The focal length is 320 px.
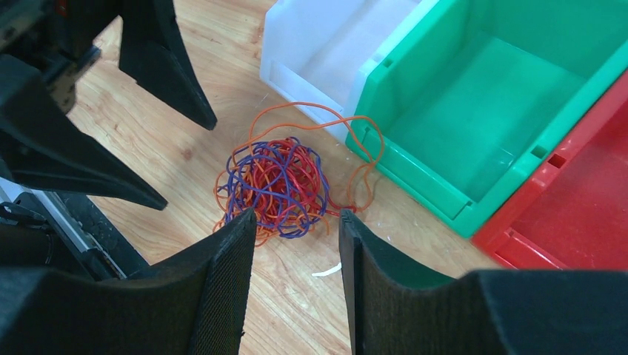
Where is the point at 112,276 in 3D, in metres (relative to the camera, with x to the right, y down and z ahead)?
(-0.217, 0.110, 0.345)

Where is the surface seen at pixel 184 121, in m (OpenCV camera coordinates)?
(-0.152, -0.064, 0.379)

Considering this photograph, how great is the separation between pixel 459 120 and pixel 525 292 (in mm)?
274

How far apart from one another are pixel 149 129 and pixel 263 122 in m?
0.158

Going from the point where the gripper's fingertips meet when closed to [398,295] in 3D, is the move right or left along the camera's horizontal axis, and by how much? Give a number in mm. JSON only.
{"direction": "right", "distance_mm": 21}

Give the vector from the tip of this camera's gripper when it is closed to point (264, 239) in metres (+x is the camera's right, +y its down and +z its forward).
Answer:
(-0.036, 0.039, 0.142)

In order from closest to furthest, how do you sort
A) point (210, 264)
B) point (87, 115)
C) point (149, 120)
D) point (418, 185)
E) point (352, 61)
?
point (210, 264)
point (418, 185)
point (352, 61)
point (149, 120)
point (87, 115)

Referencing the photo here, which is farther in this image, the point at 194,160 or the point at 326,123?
the point at 194,160

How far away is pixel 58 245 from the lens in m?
0.365

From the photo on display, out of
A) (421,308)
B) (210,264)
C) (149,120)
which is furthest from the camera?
(149,120)

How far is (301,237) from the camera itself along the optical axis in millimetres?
290

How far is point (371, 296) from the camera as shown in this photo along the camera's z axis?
0.253 feet

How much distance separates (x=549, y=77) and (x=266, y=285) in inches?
11.90

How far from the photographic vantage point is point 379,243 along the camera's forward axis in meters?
0.102

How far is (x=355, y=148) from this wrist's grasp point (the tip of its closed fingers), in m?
0.130

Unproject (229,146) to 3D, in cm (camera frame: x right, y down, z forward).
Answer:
(-8.8, -3.1, 34.7)

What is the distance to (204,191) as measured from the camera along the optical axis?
339mm

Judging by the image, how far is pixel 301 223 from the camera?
0.266 m

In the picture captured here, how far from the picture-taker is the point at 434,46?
24.9 cm

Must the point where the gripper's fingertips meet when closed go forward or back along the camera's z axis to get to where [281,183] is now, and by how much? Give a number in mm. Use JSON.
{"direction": "forward", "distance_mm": 111}

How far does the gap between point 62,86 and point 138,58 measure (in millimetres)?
53

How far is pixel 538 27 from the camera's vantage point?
0.821ft

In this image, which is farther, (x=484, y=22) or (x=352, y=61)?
(x=352, y=61)

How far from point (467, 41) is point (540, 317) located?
1.043 feet

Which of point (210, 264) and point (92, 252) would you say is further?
point (92, 252)

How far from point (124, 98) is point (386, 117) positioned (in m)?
0.356

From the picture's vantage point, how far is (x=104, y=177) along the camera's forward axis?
0.555ft
